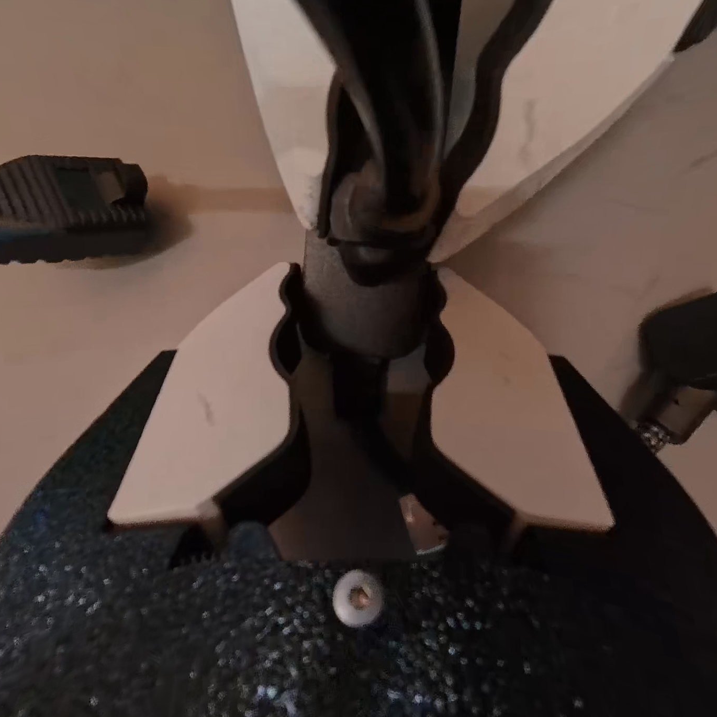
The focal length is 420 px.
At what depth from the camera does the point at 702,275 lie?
6.14 inches

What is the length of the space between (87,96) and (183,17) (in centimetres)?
4.8

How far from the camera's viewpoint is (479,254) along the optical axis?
154 millimetres

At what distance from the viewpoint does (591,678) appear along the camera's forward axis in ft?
0.15

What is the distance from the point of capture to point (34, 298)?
14.9 cm

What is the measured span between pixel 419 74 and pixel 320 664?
6.2cm

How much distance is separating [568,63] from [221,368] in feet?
0.27

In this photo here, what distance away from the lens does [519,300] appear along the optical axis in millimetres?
154

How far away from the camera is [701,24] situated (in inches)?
2.19

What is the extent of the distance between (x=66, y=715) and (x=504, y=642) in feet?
0.15

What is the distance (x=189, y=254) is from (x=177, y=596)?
0.409ft

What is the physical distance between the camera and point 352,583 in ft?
0.18

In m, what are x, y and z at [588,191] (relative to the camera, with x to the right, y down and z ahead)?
(0.089, -0.066, 0.155)

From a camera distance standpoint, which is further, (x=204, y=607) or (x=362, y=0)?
(x=204, y=607)

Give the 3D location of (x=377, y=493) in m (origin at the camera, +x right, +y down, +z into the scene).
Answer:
(0.007, 0.045, 0.152)

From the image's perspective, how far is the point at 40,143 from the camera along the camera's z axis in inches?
5.85

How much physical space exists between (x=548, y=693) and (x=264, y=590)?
3.2 centimetres

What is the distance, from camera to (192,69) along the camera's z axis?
0.15 metres

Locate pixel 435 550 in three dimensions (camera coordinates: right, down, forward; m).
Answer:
(0.026, 0.063, 0.151)
